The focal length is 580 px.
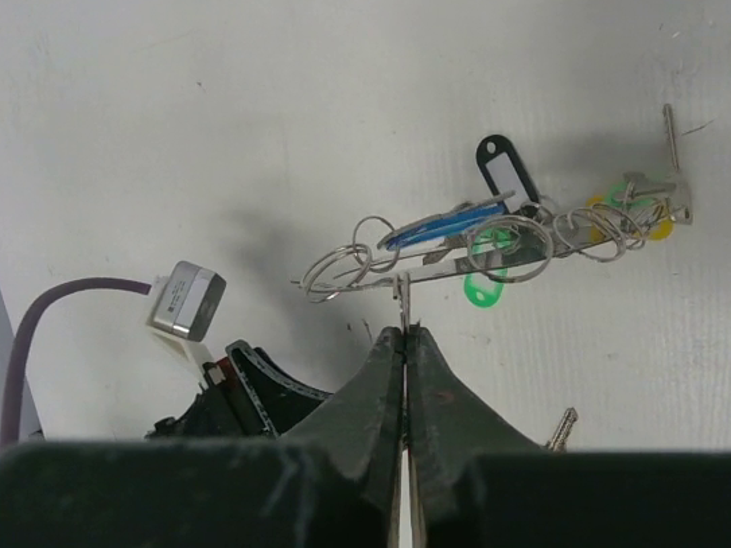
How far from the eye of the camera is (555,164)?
0.286m

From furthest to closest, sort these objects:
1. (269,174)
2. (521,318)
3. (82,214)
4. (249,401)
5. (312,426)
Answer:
(82,214)
(269,174)
(249,401)
(521,318)
(312,426)

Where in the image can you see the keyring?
(513, 251)

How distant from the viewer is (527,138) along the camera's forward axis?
0.291 meters

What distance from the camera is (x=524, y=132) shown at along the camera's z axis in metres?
0.291

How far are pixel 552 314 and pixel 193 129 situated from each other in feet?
1.002

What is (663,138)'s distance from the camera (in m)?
0.251

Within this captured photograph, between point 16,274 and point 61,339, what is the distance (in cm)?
10.5

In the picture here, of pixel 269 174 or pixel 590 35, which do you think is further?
pixel 269 174

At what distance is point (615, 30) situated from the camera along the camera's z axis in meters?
0.250

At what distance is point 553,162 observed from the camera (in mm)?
285

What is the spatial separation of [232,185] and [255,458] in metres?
0.429

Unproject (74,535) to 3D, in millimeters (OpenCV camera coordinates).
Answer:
(-15, 14, 32)

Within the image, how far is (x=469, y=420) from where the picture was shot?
0.279 feet

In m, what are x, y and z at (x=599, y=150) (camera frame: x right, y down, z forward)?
(0.113, -0.059, 0.270)

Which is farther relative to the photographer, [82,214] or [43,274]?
[43,274]

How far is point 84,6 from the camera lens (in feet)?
1.646

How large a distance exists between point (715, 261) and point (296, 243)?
0.267 meters
